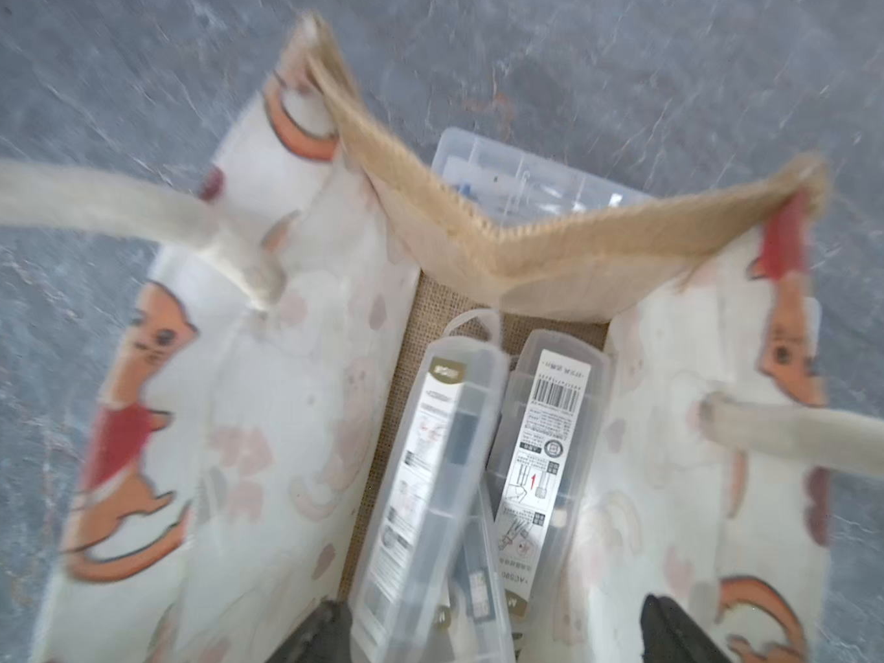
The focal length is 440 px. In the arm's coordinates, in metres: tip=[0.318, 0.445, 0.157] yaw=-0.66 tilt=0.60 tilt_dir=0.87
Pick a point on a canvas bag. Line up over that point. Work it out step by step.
Canvas bag: at (204, 619)
Spot straight below the gripper: (494, 537)
Error right in the image ~ -0.086 m
Error up in the image ~ -0.013 m
Image right, in the arm's axes = (cos(yaw), sin(yaw)) = (cos(-0.66), sin(-0.66)) = (0.790, -0.613)
Image up, in the arm's axes = (-sin(yaw), cos(yaw)) = (0.613, 0.790)
Move = error right * image right + error up * image up = -0.086 * (0.790, -0.613) + (-0.013) * (0.613, 0.790) = (-0.076, 0.042) m
New position = tip + move = (0.318, 0.445) + (-0.076, 0.042) = (0.242, 0.487) m
Length of the move = sqrt((-0.076)**2 + 0.042**2) = 0.087 m
Lined up to begin with (within 0.02 m)? 0.087 >= 0.02, so no
